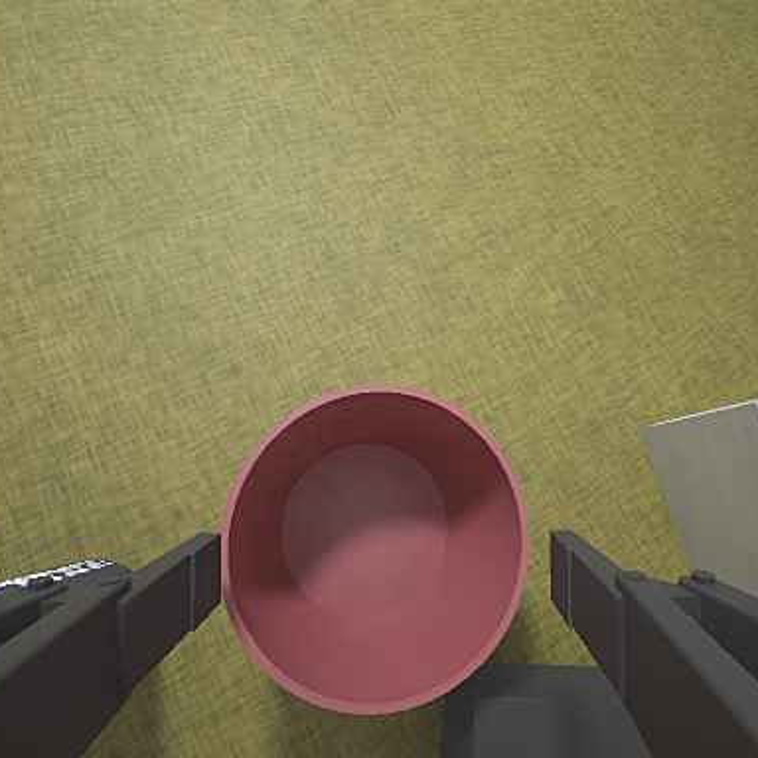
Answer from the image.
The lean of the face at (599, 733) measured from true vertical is 90 degrees.
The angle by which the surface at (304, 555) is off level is 0 degrees.
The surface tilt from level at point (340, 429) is 72 degrees.
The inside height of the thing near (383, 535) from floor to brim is 63 mm.
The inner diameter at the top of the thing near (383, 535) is 108 mm.
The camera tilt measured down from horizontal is 74 degrees.
